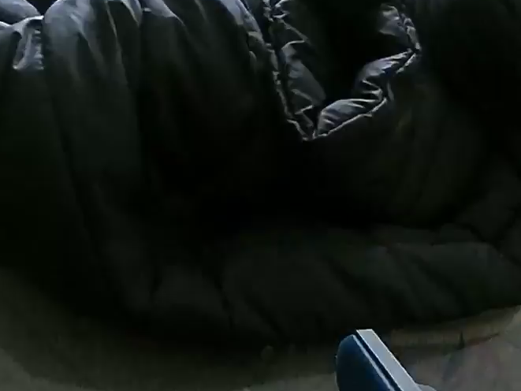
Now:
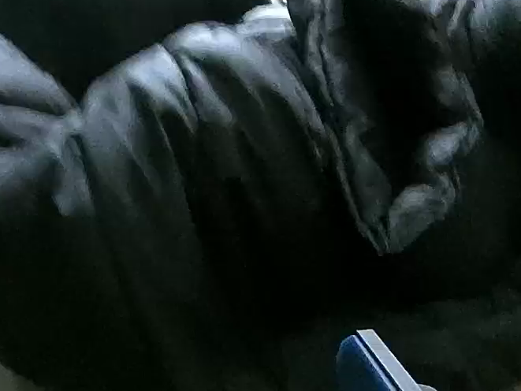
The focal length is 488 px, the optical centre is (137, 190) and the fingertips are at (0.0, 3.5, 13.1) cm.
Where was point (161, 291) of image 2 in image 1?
[101, 159]
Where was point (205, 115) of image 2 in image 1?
[150, 12]
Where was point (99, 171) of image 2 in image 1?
[53, 46]
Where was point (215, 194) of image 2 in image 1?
[154, 77]
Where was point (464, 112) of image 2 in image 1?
[403, 42]
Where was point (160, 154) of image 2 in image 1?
[107, 36]
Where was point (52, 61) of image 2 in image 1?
out of view
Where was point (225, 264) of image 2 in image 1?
[161, 144]
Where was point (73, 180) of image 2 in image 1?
[31, 51]
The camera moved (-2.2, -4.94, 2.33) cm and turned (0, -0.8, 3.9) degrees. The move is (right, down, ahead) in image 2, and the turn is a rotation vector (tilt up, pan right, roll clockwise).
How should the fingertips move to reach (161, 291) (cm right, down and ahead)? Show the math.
Match in image 1: (101, 159)
Lens distortion: small
With the camera's turn undone = (101, 159) rotated by (0, 0.8, -3.9) degrees = (106, 161)
Parallax in y = 161 - 291 = -130 px
Pixels from centre = 161 - 190 = -29 px
Depth = (focal length · move down - pixels from centre · move ahead) / parallax = (488 · (-4.94) - (-29) · 2.33) / (-130) = (-2410.72 - (-67.57)) / (-130) = -2343.15 / (-130) = 18.0 cm
Right of the camera = (x - centre x) · depth / focal length = (161 - 137) · 18.0 / 488 = 0.9 cm
Down from the camera = (y - centre y) · depth / focal length = (291 - 190) · 18.0 / 488 = 3.7 cm
From the fingertips = (right, down, depth) - fingertips = (0.9, 3.7, 18.0) - (0.0, 3.5, 13.1) = (0.9, 0.2, 4.9) cm
Between the fingers? no
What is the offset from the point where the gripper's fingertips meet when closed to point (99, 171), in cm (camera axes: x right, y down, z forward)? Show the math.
Match in image 1: (53, 46)
Lens distortion: small
With the camera's turn undone = (53, 46) rotated by (0, 0.8, -3.9) degrees = (50, 52)
Parallax in y = 52 - 171 = -119 px
Pixels from centre = 52 - 190 = -138 px
Depth = (focal length · move down - pixels from centre · move ahead) / parallax = (488 · (-4.94) - (-138) · 2.33) / (-119) = (-2410.72 - (-321.54)) / (-119) = -2089.18 / (-119) = 17.6 cm
Right of the camera = (x - centre x) · depth / focal length = (99 - 137) · 17.6 / 488 = -1.4 cm
Down from the camera = (y - centre y) · depth / focal length = (171 - 190) · 17.6 / 488 = -0.7 cm
From the fingertips = (right, down, depth) - fingertips = (-1.4, -0.7, 17.6) - (0.0, 3.5, 13.1) = (-1.4, -4.2, 4.5) cm
Between the fingers? no
